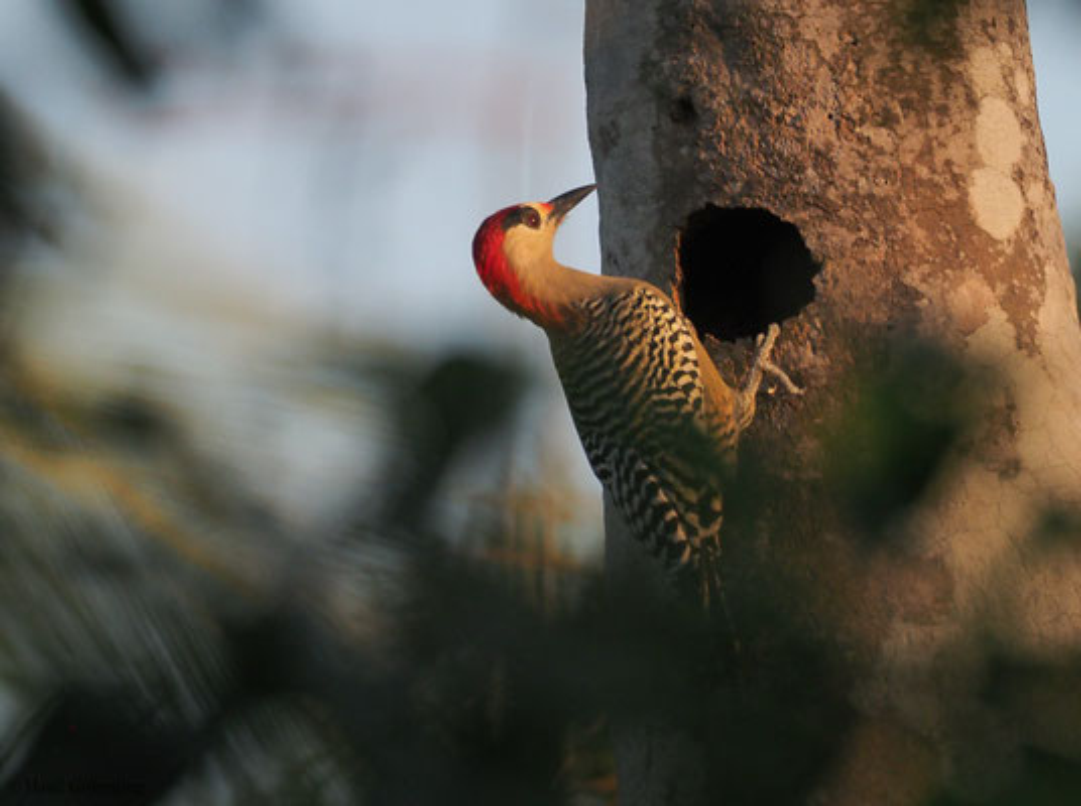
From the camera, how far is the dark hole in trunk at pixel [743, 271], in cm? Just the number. 88.2
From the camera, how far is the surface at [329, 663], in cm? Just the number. 40.2
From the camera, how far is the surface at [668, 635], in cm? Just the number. 40.3
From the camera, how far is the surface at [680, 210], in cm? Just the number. 80.7
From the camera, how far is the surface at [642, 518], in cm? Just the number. 80.0
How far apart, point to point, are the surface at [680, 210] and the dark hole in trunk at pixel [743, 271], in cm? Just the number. 8.6
